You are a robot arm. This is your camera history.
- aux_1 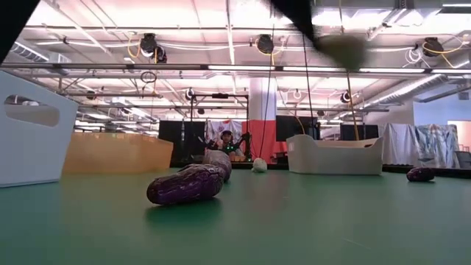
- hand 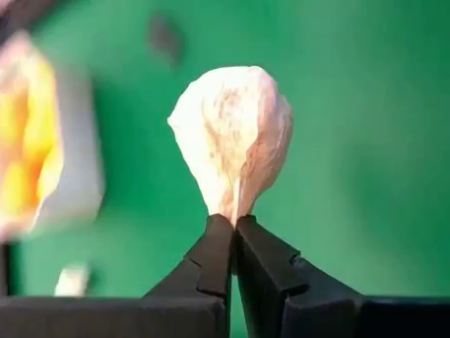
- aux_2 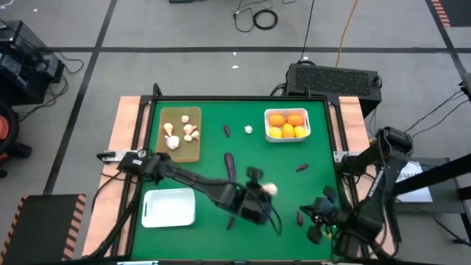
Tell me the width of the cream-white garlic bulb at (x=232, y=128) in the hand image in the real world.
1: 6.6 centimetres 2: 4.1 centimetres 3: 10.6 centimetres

2

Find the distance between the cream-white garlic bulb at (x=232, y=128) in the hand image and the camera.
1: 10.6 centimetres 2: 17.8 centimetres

1

